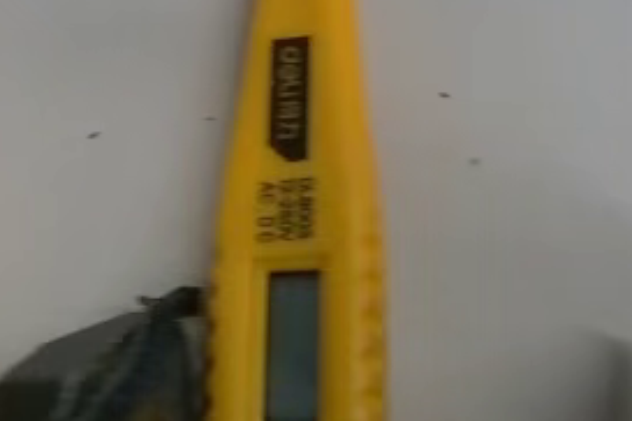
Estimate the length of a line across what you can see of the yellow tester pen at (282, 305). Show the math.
Physical span: about 1.8 cm
Edges: (211, 305), (385, 305)
Span in the image = 385 - 211 = 174 px
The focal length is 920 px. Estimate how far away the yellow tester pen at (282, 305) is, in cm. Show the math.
Distance from the camera = focal length * physical span / span in the image = 920 * 1.8 / 174 = 9.5 cm
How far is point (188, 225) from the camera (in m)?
0.10
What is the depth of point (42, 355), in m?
0.09
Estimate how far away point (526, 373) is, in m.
0.10
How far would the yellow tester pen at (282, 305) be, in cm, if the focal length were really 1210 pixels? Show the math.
Distance from the camera = focal length * physical span / span in the image = 1210 * 1.8 / 174 = 12.5 cm
